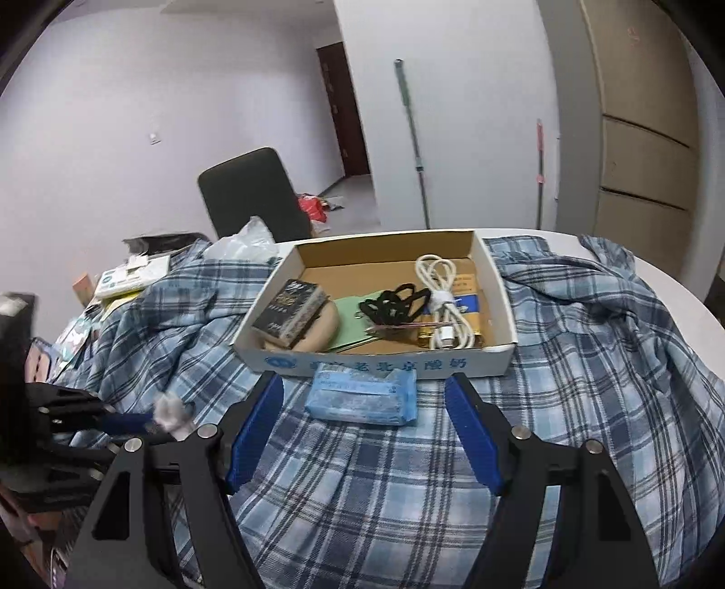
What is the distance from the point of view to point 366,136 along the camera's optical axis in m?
1.186

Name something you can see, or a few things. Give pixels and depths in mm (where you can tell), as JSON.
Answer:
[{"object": "dark chair", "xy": [254, 200], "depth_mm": 986}, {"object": "cardboard box", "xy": [385, 363], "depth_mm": 206}, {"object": "blue tissue pack", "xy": [363, 397], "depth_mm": 185}, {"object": "dark book", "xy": [292, 313], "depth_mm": 241}, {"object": "white cable", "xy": [442, 308]}, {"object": "white plush", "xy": [170, 410], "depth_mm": 152}]

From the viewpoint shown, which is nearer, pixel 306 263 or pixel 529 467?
pixel 529 467

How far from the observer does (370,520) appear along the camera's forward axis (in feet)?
0.451

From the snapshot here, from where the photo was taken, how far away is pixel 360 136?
137.63 inches

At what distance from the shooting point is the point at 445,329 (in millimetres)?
217

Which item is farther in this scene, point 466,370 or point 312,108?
point 312,108

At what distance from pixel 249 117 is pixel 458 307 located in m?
2.655

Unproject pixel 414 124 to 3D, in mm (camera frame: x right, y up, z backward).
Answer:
(246, 824, -1086)

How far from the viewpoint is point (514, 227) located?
4.055 ft

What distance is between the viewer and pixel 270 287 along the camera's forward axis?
0.306m

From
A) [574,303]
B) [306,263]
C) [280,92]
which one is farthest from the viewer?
[280,92]

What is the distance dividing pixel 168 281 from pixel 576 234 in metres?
1.314

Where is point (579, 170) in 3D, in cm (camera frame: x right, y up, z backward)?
(85.3, 51.6, -74.5)

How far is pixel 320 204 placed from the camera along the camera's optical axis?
2.511m

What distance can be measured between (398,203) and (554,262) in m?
1.188

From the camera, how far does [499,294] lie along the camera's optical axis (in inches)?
9.04

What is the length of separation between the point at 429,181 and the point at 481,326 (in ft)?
3.907
